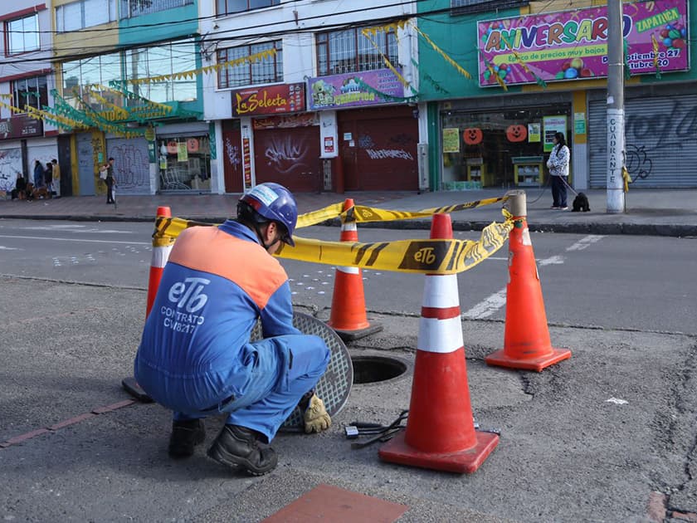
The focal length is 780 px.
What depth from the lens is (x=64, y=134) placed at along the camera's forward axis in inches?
1430

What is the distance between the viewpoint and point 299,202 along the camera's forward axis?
81.9 feet

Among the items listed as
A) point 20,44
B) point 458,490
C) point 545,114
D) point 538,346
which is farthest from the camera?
point 20,44

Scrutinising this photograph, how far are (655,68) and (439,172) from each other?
735 centimetres

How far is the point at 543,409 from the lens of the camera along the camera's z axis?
4.31 m

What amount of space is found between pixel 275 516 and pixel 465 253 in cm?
147

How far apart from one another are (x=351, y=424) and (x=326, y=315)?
122 inches

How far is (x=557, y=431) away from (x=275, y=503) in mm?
1552

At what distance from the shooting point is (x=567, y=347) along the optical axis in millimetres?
5674

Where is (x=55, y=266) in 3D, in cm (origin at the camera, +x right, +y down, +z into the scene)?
(-446, 8, 1173)

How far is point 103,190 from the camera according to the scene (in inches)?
1397

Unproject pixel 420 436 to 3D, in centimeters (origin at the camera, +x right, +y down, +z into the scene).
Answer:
(33, 80, 356)

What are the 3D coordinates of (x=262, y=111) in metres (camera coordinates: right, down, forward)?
(-3.17, -5.52, 28.62)

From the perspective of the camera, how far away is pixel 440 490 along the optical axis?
3.30m

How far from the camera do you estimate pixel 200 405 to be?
336 cm

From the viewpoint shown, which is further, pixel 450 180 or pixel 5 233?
pixel 450 180

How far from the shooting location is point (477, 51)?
23.5 m

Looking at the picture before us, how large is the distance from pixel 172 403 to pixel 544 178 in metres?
21.5

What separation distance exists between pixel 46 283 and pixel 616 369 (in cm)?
716

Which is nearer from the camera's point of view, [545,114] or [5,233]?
[5,233]

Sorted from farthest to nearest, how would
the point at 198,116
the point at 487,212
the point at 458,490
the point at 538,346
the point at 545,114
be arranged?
the point at 198,116, the point at 545,114, the point at 487,212, the point at 538,346, the point at 458,490

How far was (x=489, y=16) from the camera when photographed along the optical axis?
76.3 feet

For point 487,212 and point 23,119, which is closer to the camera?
point 487,212
